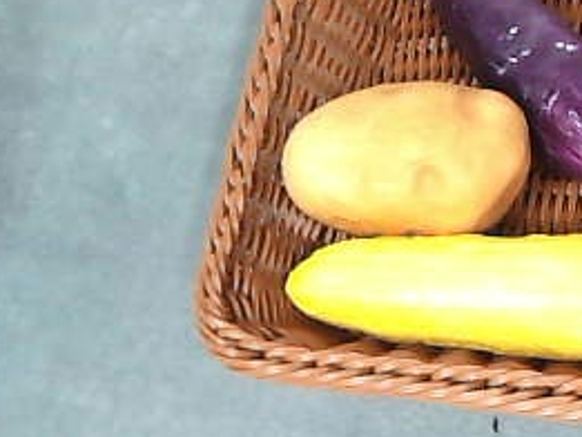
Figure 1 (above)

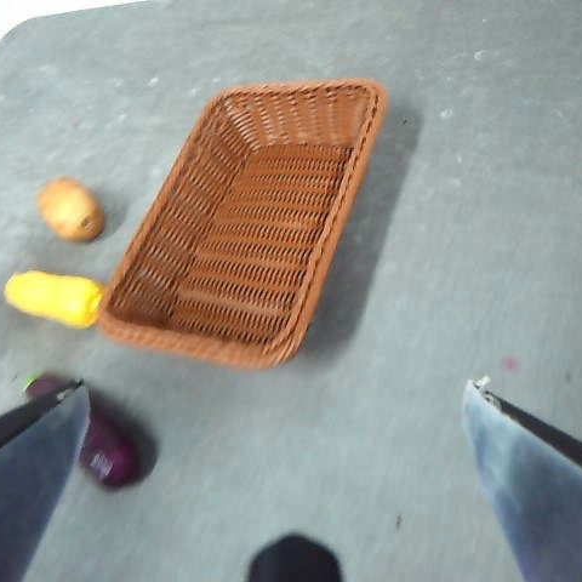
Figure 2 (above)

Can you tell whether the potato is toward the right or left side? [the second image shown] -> left
